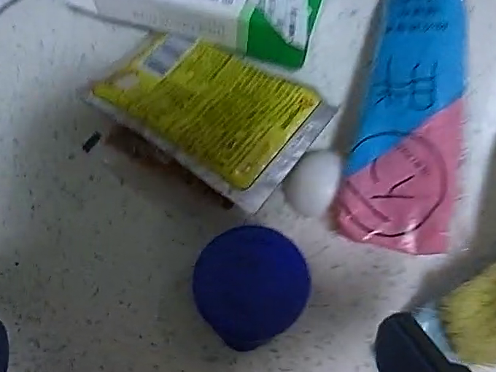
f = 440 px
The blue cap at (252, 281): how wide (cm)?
4.1 cm
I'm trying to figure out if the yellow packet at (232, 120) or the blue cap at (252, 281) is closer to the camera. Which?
the blue cap
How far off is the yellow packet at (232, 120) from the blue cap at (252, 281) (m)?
0.066 m
